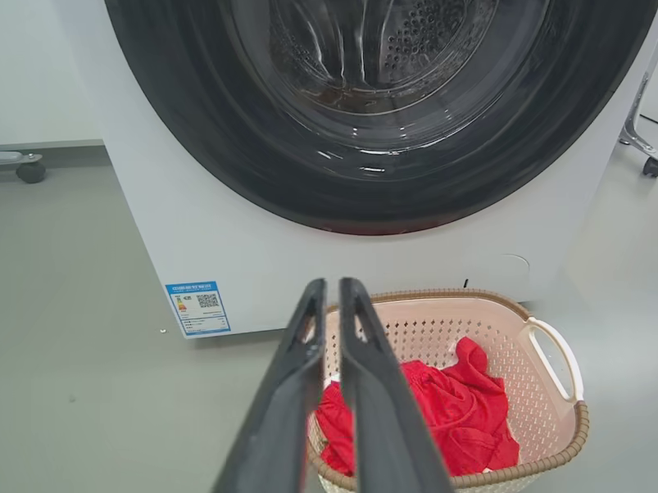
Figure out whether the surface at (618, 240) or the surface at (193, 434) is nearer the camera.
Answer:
surface at (193, 434)
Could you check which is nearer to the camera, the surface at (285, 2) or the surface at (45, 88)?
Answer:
surface at (285, 2)
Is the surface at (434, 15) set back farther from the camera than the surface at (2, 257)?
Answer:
No
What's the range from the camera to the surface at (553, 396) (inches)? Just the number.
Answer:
17.0
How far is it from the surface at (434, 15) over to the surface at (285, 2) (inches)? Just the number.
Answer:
6.3
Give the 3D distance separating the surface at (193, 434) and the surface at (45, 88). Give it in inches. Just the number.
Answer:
39.0
